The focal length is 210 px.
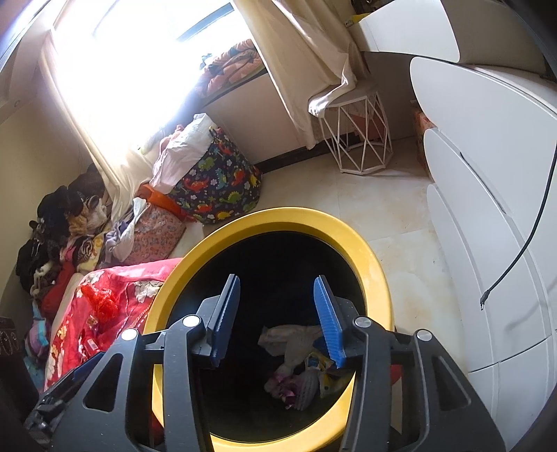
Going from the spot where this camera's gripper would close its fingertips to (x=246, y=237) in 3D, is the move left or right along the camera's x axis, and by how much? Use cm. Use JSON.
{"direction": "left", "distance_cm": 3.9}

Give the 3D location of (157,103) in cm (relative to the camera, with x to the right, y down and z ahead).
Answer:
(-97.5, -101.6, 132.8)

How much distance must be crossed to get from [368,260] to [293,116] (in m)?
1.02

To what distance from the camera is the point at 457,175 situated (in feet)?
1.07

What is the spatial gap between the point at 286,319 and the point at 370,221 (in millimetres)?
623

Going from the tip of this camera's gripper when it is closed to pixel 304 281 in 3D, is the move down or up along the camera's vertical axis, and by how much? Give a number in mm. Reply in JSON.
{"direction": "down", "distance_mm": 37}

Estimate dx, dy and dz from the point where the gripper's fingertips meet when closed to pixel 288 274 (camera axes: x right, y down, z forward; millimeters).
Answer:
(14, 27, 157)

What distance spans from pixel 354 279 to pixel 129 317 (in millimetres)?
338

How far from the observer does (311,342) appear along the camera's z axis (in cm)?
30.3

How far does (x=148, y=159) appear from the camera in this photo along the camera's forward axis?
145.7 cm

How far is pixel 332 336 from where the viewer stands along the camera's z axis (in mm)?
77

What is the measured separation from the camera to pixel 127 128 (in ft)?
4.46

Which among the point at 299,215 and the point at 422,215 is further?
the point at 422,215

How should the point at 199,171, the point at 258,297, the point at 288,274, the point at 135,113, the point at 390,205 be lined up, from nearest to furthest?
the point at 288,274
the point at 258,297
the point at 390,205
the point at 199,171
the point at 135,113

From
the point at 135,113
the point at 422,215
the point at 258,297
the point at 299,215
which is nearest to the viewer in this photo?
the point at 299,215

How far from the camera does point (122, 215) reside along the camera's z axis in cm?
136.4

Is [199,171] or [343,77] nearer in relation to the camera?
[343,77]

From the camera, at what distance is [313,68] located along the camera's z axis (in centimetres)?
81.6

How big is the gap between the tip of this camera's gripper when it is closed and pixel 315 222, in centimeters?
9.7

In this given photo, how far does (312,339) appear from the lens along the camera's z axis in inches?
12.08

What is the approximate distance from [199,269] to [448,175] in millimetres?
552

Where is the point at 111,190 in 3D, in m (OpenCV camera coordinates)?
(-1.408, -0.320, 1.394)

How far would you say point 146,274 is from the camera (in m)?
0.34

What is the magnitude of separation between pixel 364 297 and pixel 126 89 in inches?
84.11

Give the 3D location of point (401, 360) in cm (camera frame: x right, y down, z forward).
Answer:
(4.9, 5.2, 6.1)

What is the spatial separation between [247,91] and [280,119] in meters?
0.26

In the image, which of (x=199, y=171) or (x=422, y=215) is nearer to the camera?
(x=422, y=215)
